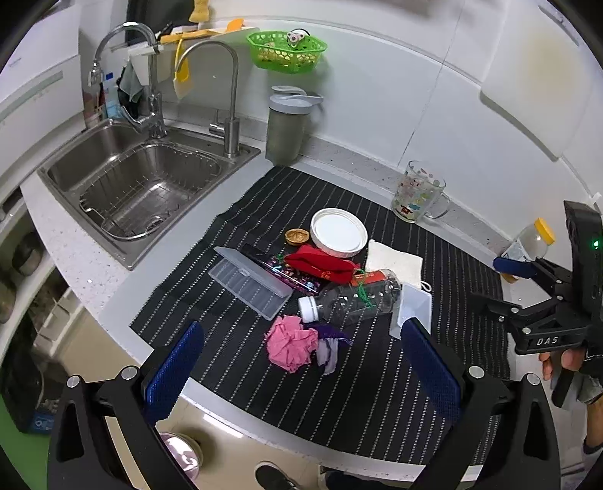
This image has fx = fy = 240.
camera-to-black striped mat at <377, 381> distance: 10.1in.
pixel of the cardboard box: No cardboard box in this image.
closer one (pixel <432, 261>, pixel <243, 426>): Pixel <243, 426>.
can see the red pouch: Y.
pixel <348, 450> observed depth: 7.6in.
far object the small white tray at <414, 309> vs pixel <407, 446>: The small white tray at <414, 309>.
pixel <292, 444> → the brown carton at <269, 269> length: No brown carton in view.
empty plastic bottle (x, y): <354, 298>
